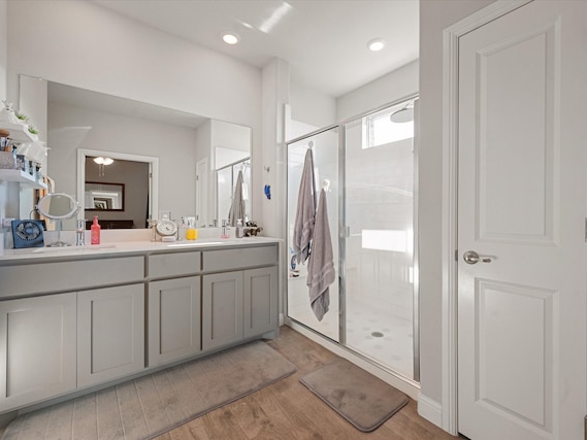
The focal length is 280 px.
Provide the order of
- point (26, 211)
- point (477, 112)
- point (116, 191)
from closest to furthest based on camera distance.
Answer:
point (477, 112)
point (26, 211)
point (116, 191)

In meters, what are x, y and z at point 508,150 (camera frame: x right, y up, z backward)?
(0.99, 0.32, -1.24)

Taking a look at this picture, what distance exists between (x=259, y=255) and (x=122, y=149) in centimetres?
142

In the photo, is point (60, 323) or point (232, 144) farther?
point (232, 144)

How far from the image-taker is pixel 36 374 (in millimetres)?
1589

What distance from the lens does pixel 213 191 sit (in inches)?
110

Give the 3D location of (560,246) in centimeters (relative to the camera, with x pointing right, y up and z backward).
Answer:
(109, -11, -108)

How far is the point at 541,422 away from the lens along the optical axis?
44.8 inches

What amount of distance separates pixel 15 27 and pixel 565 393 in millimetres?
3702

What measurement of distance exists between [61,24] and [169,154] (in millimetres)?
1115

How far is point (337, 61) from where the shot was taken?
115 inches

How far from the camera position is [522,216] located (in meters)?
1.19

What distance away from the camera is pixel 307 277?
8.04 feet

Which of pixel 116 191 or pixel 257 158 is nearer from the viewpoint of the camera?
pixel 116 191

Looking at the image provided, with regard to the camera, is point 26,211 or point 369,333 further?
point 369,333

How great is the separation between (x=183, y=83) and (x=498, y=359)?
10.1 ft

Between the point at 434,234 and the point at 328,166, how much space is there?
1.34 metres

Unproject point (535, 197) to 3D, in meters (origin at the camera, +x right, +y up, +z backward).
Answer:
(1.05, 0.10, -1.15)

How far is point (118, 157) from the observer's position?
2.33 meters

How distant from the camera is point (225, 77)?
9.42 ft

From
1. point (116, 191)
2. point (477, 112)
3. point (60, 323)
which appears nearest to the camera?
point (477, 112)

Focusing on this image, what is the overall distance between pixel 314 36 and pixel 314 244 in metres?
1.89

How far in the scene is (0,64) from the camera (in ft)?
6.03
